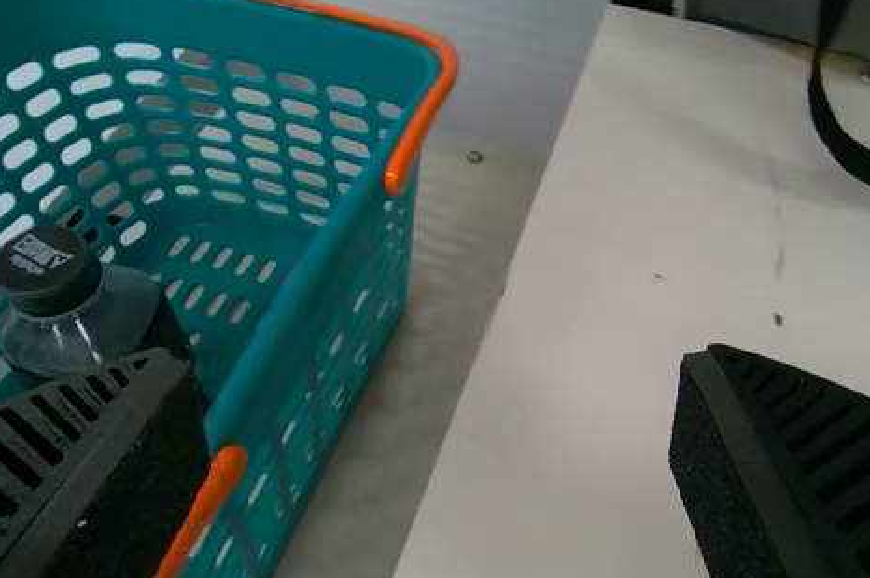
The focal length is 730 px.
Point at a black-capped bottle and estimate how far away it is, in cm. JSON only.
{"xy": [86, 323], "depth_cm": 33.0}
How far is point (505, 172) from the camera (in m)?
0.591
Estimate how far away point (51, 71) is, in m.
0.422
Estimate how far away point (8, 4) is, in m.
0.390
